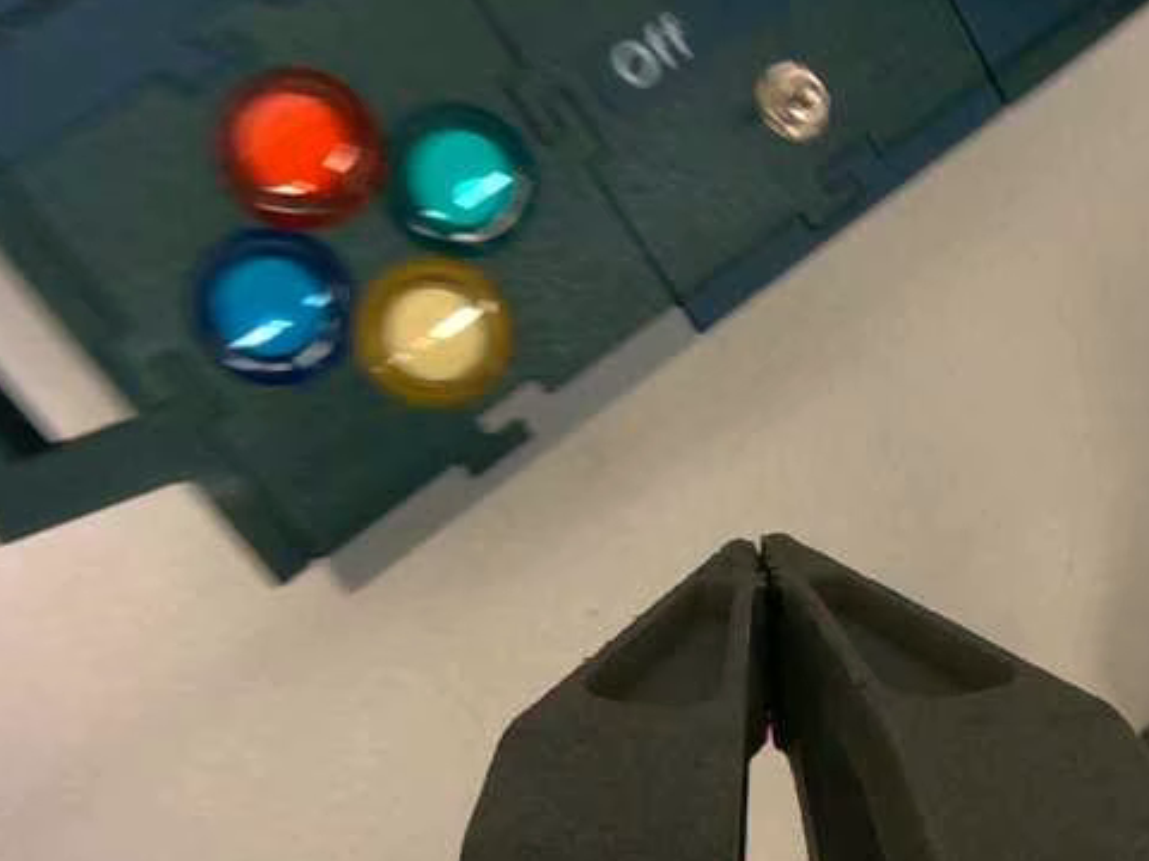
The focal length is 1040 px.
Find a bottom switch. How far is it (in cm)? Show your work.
Position in the image: (791, 101)
Endpoints: (792, 60), (792, 142)
Apparent size = 142 − 60 = 82 px
Physical size ≈ 1.9 cm
Distance = focal length × physical size / apparent size = 1040 × 1.9 / 82 = 24.1 cm
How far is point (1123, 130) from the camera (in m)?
0.37
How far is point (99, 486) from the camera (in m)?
0.21
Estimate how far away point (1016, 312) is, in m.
0.37
